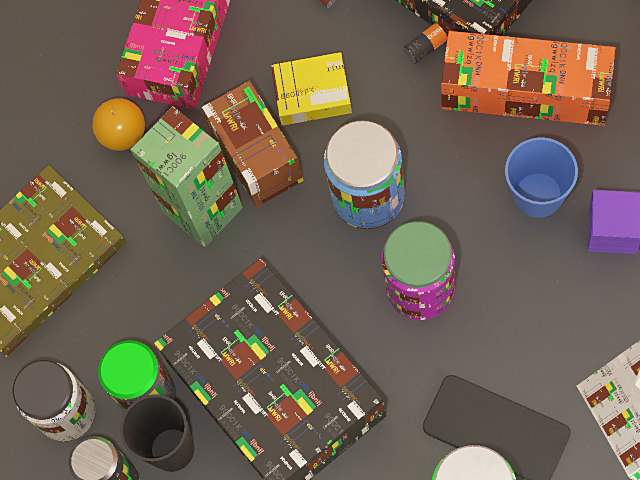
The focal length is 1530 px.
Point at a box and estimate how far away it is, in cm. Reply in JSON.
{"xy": [272, 377], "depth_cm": 168.7}
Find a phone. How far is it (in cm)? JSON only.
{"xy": [496, 427], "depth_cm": 172.4}
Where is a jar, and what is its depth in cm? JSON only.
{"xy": [54, 400], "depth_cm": 166.6}
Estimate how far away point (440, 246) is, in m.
1.673
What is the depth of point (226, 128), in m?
1.804
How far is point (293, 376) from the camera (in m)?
1.686
